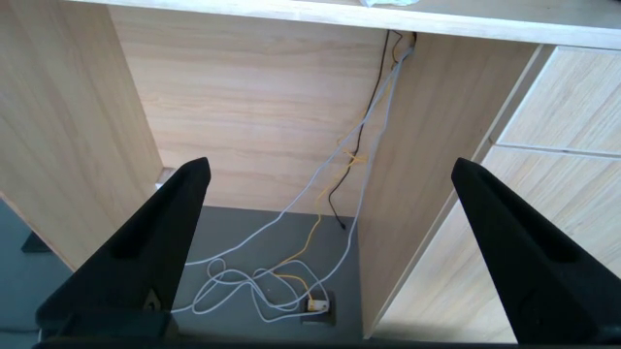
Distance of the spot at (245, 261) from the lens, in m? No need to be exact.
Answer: Somewhere near 1.11 metres.
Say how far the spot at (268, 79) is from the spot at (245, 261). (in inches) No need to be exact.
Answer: It comes to 24 inches.
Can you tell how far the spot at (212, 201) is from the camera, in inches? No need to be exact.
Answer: 48 inches or so.
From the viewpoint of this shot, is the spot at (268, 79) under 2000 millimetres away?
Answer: Yes
